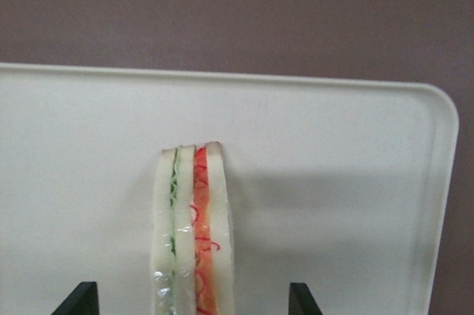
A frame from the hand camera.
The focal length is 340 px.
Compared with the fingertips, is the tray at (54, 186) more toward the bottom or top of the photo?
top
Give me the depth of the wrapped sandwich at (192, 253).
around 7.7 inches
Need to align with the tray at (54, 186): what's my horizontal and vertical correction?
left: 4.7 inches; up: 1.2 inches
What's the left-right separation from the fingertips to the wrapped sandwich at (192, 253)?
left: 0.2 inches
